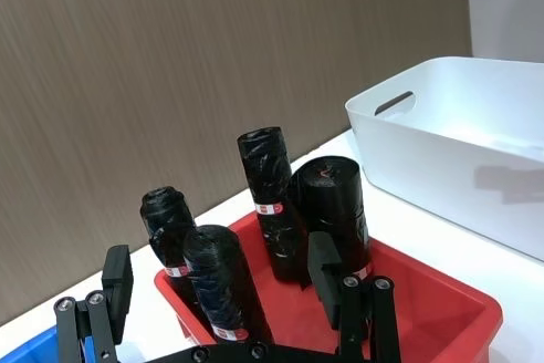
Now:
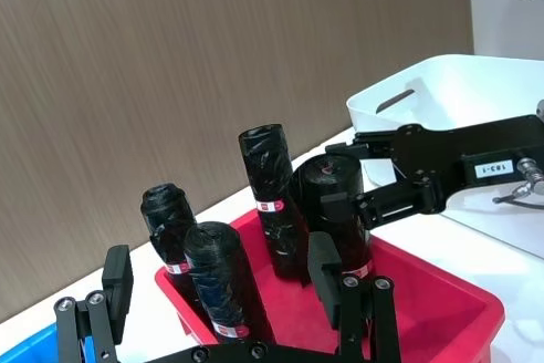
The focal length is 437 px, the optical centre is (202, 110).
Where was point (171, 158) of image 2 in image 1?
[171, 161]
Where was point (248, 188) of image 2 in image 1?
[247, 191]
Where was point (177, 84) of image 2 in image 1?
[176, 87]
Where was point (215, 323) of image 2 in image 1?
[214, 326]
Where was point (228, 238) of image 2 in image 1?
[227, 241]
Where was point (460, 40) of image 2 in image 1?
[459, 42]
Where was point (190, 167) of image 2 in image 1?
[190, 170]
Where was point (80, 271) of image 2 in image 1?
[80, 274]
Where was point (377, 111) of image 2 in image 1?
[376, 113]
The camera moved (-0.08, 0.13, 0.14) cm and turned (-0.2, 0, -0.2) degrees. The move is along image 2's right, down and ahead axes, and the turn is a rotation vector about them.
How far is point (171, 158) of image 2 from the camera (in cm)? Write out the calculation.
In image 1: (171, 161)
Lens distortion: small
With the camera's turn undone = (171, 161) rotated by (0.2, 0, 0.2) degrees = (171, 159)
Shift in y = 159 - 158 = 1 px, too small to triangulate
Depth ≈ 60.5 cm
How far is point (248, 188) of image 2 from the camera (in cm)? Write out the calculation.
In image 1: (247, 191)
Lens distortion: small
With the camera's turn undone = (247, 191) rotated by (0.2, 0, 0.2) degrees = (247, 190)
Shift in y = 190 - 188 = 2 px, too small to triangulate
Depth ≈ 66.6 cm
